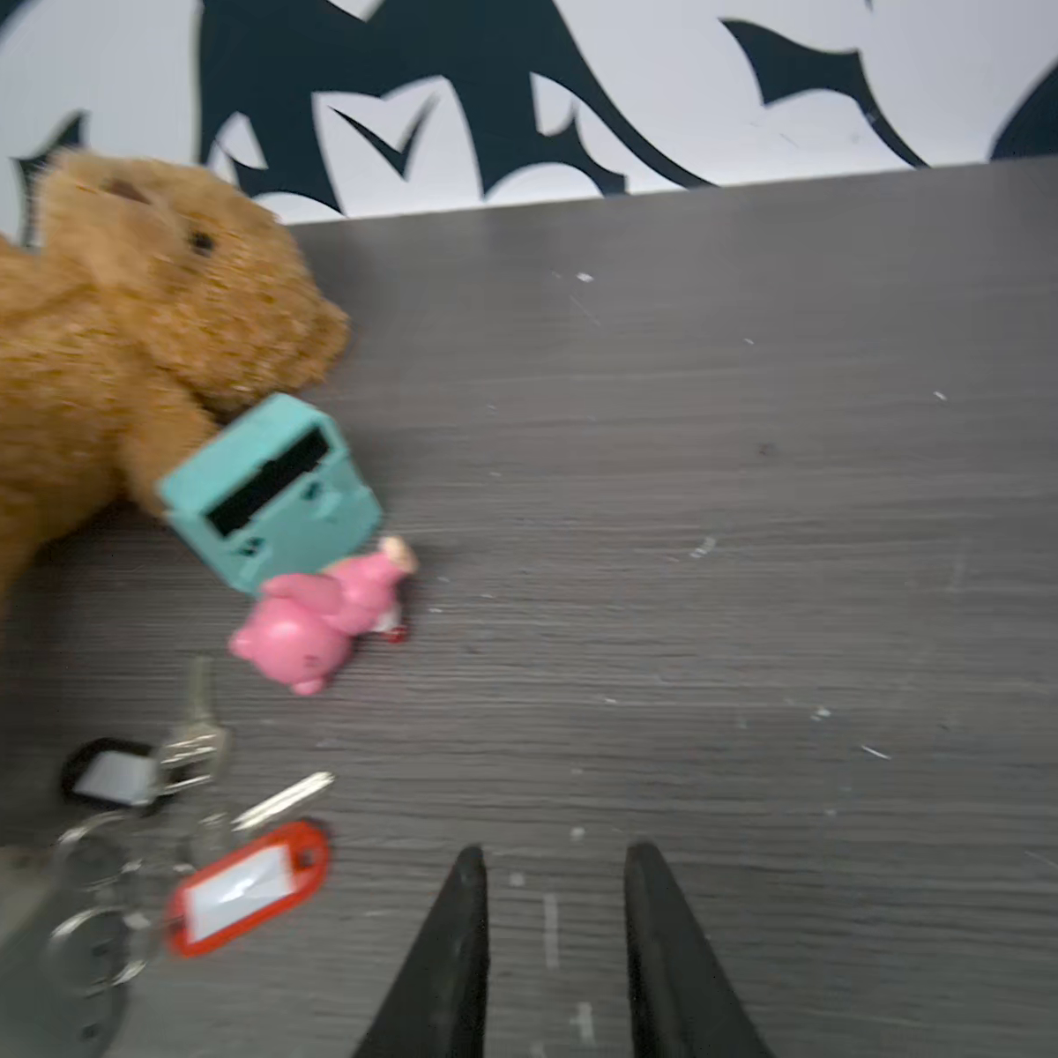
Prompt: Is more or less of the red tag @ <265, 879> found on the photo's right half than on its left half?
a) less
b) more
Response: a)

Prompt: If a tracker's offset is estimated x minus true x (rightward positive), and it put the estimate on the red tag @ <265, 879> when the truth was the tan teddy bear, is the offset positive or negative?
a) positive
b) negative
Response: a)

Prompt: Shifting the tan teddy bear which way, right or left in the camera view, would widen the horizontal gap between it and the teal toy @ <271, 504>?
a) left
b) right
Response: a)

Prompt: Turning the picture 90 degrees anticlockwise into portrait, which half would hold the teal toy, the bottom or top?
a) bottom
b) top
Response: a)

